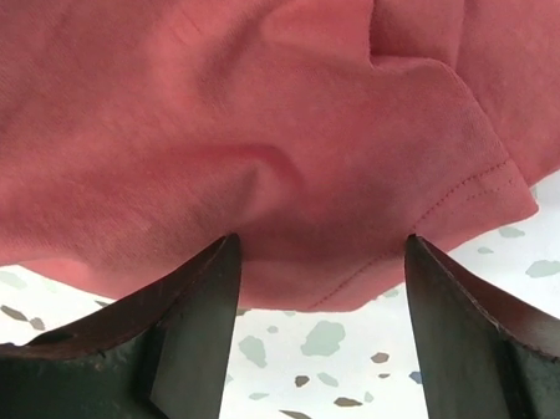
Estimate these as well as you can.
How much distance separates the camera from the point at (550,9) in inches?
Close to 4.6 inches.
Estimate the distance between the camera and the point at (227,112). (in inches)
Approximately 5.5 inches.
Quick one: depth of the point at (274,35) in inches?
5.0 inches, roughly.
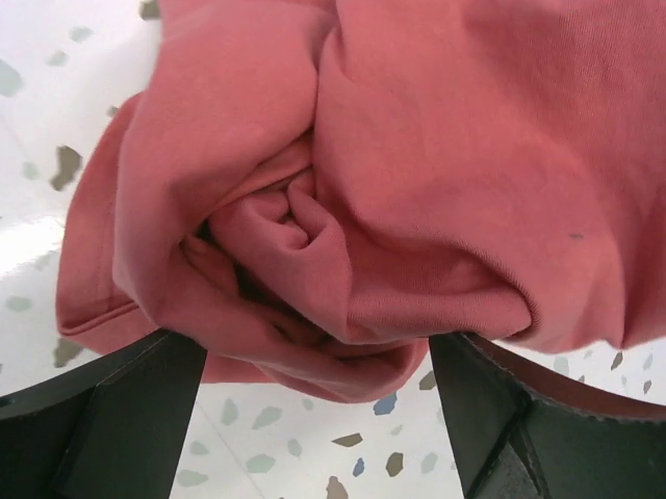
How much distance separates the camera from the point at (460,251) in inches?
Close to 4.7 inches.
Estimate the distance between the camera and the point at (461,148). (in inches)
Approximately 5.2 inches.
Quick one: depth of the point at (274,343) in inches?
4.9 inches, roughly.
